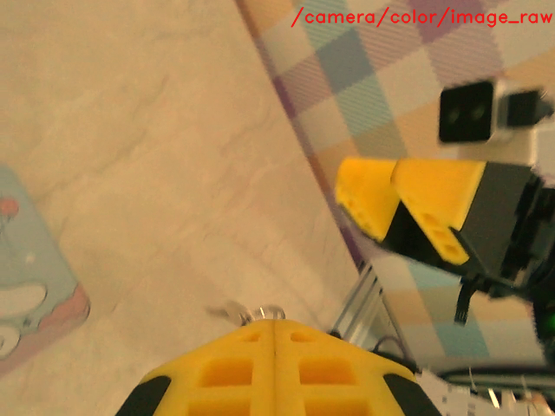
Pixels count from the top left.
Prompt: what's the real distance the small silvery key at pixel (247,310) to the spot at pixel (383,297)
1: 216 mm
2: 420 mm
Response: 2

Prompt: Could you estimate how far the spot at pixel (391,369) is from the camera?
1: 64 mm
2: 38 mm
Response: 1

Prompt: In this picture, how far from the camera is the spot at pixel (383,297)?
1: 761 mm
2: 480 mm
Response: 1

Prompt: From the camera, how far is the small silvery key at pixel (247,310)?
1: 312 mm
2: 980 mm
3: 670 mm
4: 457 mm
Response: 4

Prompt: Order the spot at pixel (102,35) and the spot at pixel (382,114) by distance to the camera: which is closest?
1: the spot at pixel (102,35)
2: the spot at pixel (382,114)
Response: 1

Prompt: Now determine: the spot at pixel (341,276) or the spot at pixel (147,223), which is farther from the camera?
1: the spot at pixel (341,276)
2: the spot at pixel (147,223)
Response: 1

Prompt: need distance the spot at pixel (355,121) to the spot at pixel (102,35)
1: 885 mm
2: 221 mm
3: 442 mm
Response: 3

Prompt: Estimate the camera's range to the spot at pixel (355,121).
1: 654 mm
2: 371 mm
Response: 1

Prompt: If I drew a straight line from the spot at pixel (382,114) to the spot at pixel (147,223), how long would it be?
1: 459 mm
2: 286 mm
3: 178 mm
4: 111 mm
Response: 1

